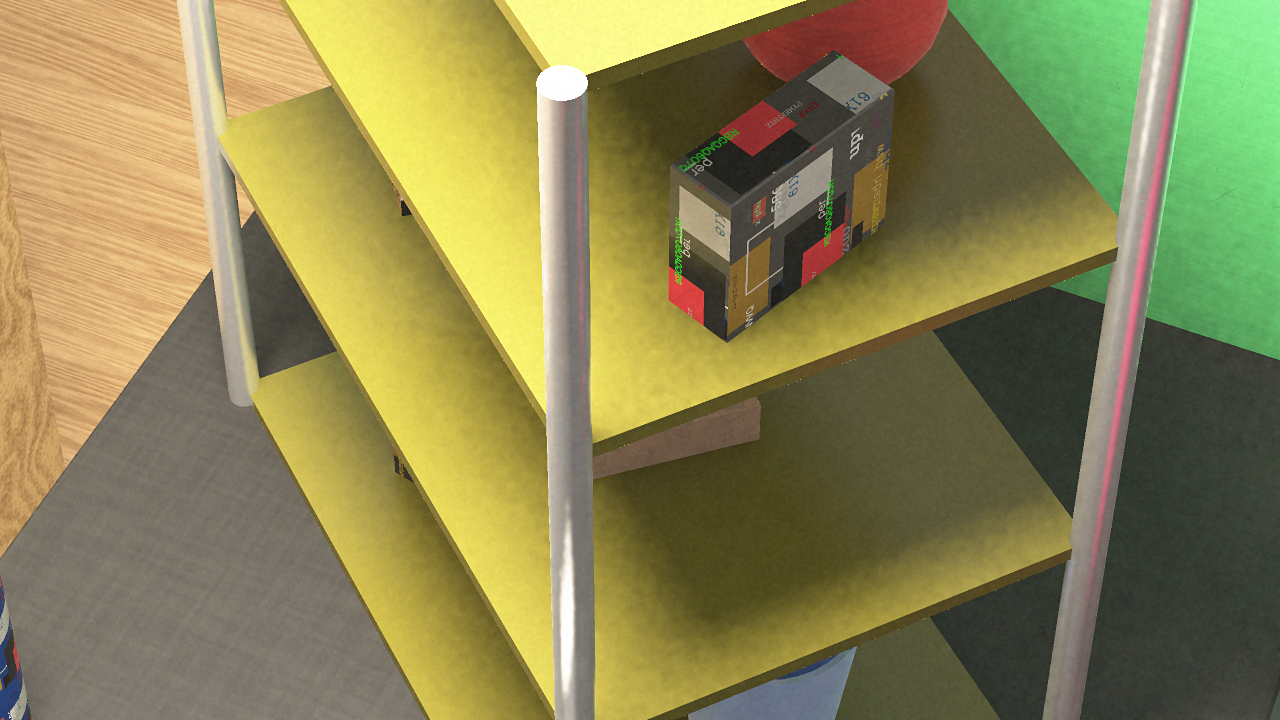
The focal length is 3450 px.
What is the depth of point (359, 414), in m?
1.690
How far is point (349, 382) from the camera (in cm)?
170.3
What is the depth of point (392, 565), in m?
1.627
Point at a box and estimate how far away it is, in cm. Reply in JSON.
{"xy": [779, 194], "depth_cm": 120.8}
